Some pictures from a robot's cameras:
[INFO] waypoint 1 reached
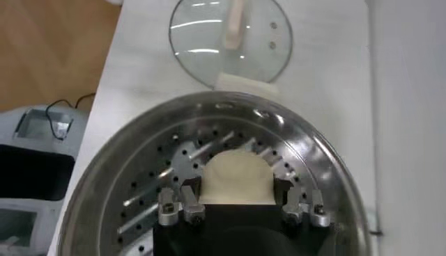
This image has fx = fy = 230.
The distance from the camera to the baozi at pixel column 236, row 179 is nine inches.
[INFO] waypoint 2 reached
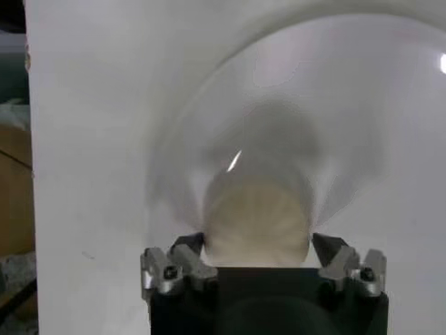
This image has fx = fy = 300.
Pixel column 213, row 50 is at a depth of nine inches.
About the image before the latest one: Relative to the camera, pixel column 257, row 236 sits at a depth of five inches.
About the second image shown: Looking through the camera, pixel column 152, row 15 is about nine inches away.
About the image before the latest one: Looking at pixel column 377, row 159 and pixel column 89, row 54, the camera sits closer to pixel column 377, row 159.
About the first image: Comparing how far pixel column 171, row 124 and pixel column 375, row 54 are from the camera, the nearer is pixel column 171, row 124.
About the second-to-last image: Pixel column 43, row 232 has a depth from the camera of twenty-nine inches.
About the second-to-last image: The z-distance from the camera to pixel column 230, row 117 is twelve inches.
